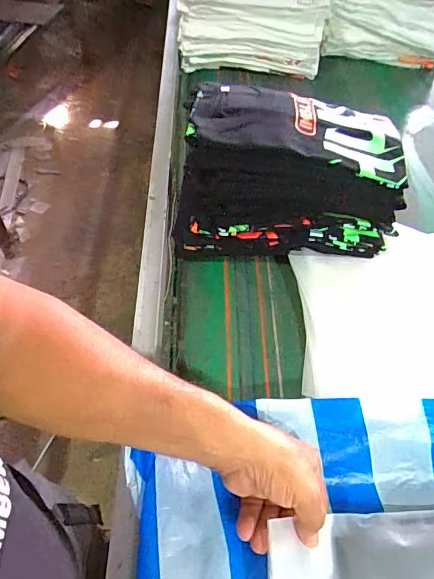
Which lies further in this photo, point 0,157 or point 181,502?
point 0,157

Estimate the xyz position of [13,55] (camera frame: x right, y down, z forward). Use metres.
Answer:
(-1.061, -1.220, 2.289)

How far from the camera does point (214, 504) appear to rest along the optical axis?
43.8 centimetres

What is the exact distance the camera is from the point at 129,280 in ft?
5.475

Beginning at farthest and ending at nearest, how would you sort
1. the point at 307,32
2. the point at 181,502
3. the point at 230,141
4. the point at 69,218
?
the point at 69,218, the point at 307,32, the point at 230,141, the point at 181,502

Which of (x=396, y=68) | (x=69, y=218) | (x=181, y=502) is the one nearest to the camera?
(x=181, y=502)

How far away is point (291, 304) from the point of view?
0.589 meters

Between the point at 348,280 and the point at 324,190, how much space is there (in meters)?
0.146

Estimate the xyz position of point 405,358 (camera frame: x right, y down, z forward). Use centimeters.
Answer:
(28.3, 10.3, 65.9)

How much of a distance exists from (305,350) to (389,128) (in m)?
0.331

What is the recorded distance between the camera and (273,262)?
629 mm

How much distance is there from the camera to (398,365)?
2.148 ft

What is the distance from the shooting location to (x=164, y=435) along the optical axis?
1.272 feet

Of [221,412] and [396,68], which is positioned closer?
[221,412]

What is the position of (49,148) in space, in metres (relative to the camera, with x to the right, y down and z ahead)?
(-0.779, -0.655, 2.037)

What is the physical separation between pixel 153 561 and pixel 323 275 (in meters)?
0.417

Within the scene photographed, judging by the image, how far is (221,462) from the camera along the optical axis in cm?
39.6

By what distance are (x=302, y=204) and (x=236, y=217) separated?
0.088 meters

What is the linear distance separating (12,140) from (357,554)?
2.226 m

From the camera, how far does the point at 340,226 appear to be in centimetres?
60.4

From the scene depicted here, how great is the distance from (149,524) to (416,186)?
2.191ft

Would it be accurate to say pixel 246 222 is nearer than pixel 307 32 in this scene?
Yes

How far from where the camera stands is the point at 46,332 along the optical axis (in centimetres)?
34.5
